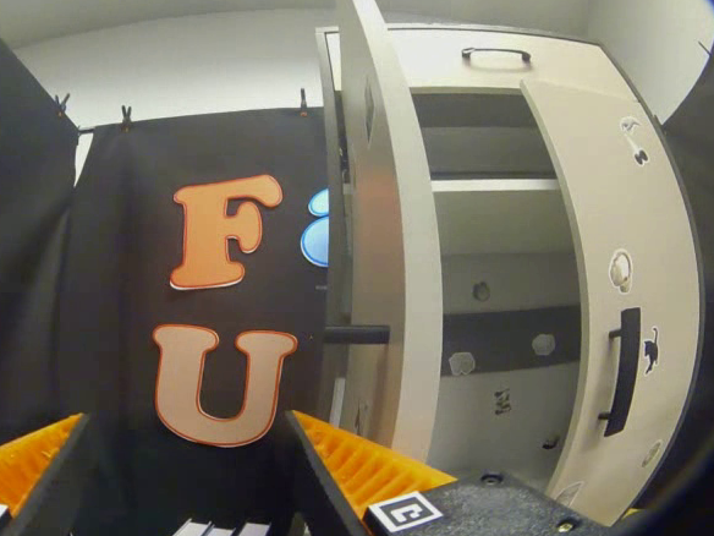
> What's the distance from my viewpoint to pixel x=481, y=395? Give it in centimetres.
Depth: 62.3 cm.
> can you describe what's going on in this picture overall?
a gripper with orange fingers is in front of a pale cabinet whose left door is swung open, showing shelves inside. the cabinet has stickers on it, and behind it to the left hangs a black cloth with big orange and pinkish letters and part of a blue shape.
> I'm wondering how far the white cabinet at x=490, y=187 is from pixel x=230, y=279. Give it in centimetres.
56.7 cm
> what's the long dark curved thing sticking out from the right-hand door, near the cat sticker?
a door handle
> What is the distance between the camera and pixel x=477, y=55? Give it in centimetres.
50.4 cm.
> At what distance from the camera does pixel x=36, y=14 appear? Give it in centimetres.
That's 168.8 cm.
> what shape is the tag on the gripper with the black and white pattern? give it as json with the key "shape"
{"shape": "square"}
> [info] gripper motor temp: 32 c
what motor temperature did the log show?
32 c
